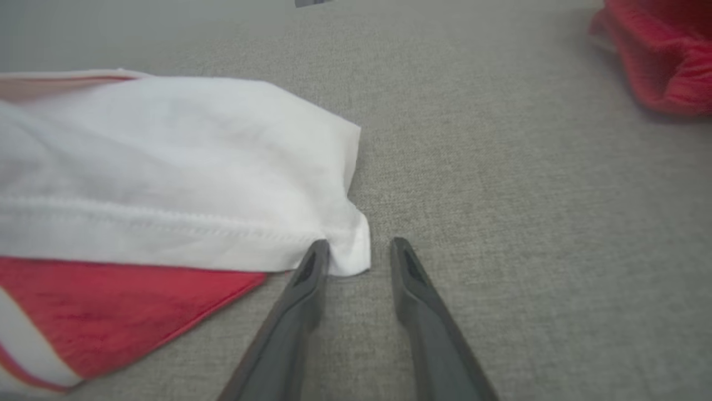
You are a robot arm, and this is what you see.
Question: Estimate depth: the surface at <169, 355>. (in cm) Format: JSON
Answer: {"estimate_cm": 9.1}

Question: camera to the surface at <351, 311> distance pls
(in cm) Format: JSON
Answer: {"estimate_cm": 8.9}

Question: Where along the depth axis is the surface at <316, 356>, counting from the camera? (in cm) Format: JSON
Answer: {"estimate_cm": 8.4}

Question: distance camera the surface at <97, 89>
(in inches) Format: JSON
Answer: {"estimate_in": 4.0}

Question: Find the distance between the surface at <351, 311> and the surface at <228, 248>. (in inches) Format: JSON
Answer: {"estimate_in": 1.9}

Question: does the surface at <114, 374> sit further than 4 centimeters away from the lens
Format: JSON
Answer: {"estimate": true}

